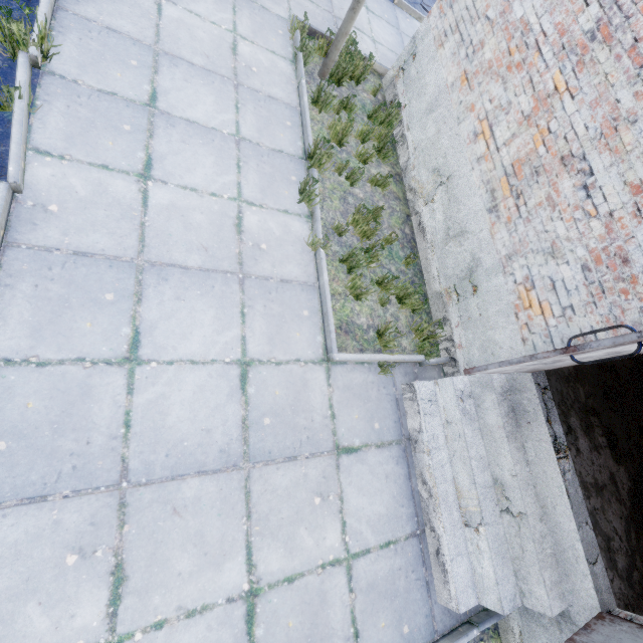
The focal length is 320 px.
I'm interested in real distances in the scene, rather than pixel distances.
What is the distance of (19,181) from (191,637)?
3.98m

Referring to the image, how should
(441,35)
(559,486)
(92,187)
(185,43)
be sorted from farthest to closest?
1. (441,35)
2. (185,43)
3. (559,486)
4. (92,187)

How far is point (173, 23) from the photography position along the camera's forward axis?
170 inches

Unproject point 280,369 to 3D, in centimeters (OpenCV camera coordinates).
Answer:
(-45, 52, 352)

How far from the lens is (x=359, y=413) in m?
3.83

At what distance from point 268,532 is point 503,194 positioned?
4715 mm

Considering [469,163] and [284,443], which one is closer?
[284,443]

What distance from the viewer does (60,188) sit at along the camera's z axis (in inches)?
119

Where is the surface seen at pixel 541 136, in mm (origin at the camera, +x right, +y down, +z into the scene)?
(2582, -2180, 3781)

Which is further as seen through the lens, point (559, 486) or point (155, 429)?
point (559, 486)

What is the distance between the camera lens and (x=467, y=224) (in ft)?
15.0

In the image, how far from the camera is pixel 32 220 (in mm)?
2826

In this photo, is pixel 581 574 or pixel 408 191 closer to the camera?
pixel 581 574

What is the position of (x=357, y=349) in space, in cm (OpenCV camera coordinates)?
(46, 35, 411)

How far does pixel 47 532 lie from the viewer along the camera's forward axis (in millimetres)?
2281

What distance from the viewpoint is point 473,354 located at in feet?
14.3

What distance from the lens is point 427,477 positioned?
3.80 m

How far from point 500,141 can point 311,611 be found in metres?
5.72

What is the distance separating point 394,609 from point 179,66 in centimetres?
680

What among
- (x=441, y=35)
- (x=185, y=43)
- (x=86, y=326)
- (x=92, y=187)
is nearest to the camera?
(x=86, y=326)

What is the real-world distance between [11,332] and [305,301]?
2.68 metres

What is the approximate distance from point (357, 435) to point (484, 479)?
153 cm

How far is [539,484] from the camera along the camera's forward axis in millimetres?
3572
